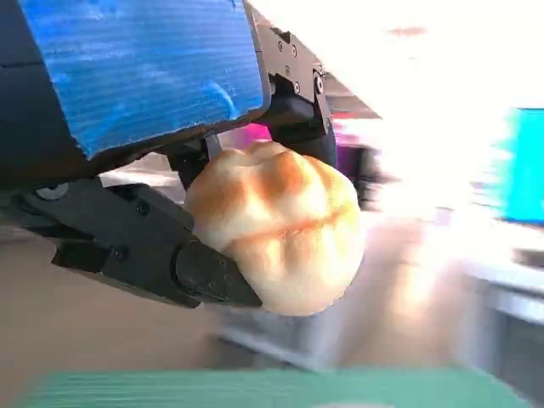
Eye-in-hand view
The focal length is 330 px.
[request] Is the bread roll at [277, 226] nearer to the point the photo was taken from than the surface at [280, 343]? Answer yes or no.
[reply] Yes
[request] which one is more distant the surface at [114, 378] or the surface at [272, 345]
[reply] The surface at [272, 345]
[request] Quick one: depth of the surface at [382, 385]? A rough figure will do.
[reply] ~43 cm
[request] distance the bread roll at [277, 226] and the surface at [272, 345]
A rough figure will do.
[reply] ~114 cm
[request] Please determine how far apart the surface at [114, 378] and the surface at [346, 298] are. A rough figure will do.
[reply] ~124 cm
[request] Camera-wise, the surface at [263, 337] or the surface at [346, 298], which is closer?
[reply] The surface at [263, 337]
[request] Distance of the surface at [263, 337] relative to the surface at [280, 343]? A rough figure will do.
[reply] ~7 cm
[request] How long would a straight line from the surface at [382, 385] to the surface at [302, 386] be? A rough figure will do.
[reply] ~11 cm
